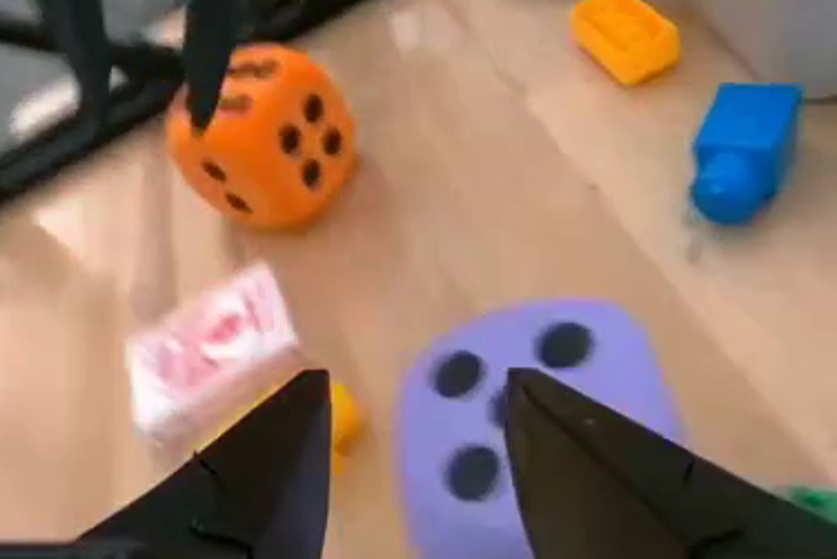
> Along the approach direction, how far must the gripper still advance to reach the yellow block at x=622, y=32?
Roughly 30.8 cm.
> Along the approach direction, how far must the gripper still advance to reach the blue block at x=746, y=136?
Roughly 19.6 cm.
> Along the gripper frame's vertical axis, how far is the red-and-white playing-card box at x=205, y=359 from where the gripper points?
It's 11.4 cm down.
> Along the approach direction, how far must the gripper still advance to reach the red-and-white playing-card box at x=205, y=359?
Roughly 23.2 cm.
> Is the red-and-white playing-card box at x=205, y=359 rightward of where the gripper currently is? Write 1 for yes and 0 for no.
0
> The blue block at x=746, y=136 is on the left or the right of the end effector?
I'd say right.
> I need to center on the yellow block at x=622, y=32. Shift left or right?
Right, judging by the image.
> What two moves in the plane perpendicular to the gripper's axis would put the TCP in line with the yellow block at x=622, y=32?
The gripper should go 13.7 cm right and 4.2 cm up.
